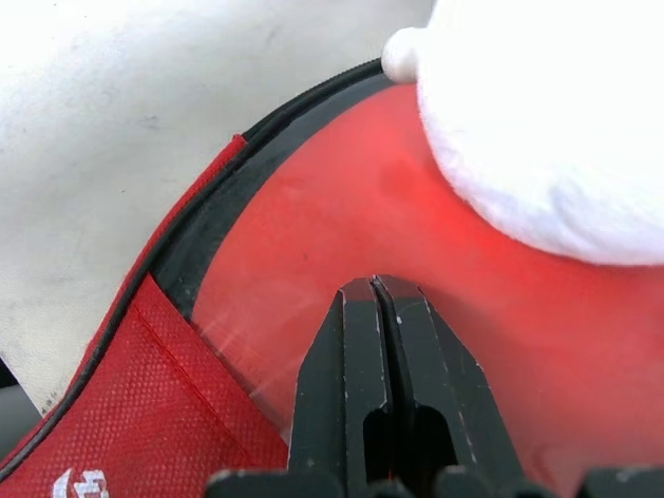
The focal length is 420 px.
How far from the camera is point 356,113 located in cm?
13.2

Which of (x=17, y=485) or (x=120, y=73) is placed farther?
(x=120, y=73)

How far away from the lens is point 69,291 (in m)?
0.131

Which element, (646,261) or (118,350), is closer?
(646,261)

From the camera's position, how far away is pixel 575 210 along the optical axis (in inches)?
3.02

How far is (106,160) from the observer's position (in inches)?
5.96

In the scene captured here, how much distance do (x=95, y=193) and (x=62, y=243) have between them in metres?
0.021

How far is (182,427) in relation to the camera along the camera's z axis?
0.318ft

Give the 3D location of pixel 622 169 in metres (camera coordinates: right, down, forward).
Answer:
(0.049, -0.013, 0.070)

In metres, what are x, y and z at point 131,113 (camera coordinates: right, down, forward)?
(-0.078, -0.053, 0.160)

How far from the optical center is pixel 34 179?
0.496ft

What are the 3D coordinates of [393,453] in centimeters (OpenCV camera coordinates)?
(1.0, 3.2, 6.5)

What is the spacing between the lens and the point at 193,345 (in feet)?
0.346

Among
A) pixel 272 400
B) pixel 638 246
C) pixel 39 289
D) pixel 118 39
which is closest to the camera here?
pixel 638 246

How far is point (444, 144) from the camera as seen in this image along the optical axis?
9.1 centimetres

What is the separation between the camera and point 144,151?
0.497ft

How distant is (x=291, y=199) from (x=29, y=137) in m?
0.118

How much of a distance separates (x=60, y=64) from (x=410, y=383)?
0.199m

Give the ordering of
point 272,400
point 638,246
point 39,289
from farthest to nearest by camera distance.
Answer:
1. point 39,289
2. point 272,400
3. point 638,246

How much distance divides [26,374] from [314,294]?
0.090 metres

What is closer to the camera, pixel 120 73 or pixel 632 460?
pixel 632 460

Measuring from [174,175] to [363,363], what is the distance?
0.110 meters

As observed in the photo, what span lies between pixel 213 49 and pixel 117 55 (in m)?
0.044
